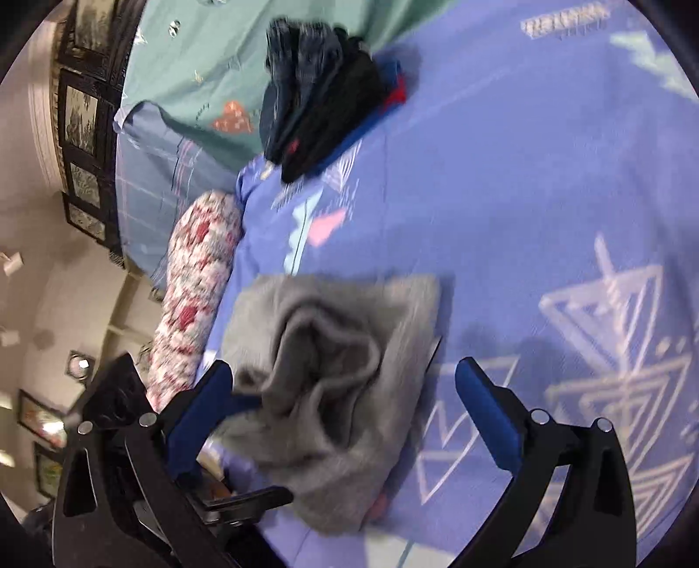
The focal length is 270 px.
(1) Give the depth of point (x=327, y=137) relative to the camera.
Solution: 378 millimeters
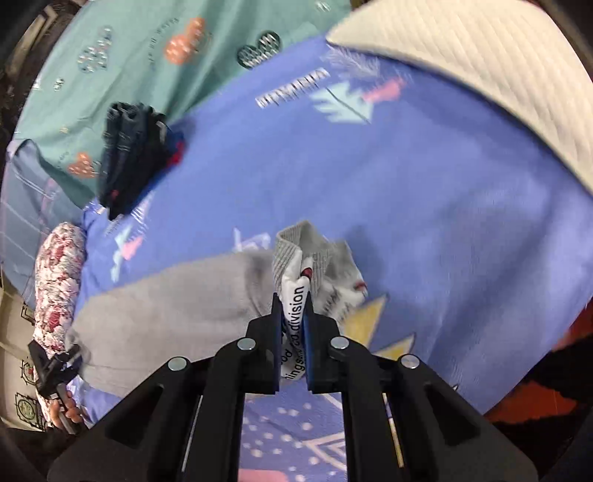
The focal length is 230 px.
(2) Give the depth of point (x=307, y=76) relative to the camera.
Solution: 419 millimeters
